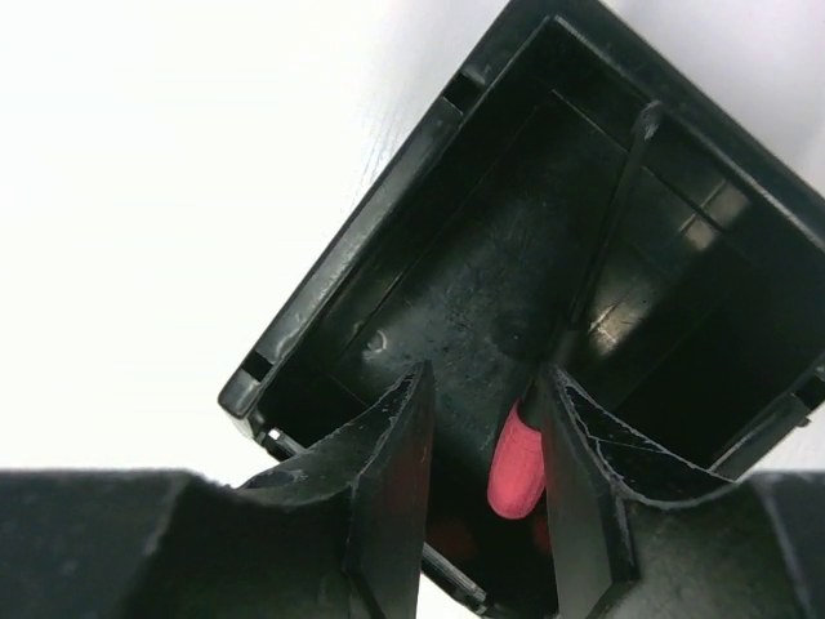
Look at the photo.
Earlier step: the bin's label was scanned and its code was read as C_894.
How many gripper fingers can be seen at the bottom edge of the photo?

Two gripper fingers can be seen.

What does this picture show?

A black gripper is poised over a dark open bin on a white surface, with a thin dark tool with a red-tipped handle lying inside the bin.

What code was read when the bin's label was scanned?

The code read from the bin's label was C_894.

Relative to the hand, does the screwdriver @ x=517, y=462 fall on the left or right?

right

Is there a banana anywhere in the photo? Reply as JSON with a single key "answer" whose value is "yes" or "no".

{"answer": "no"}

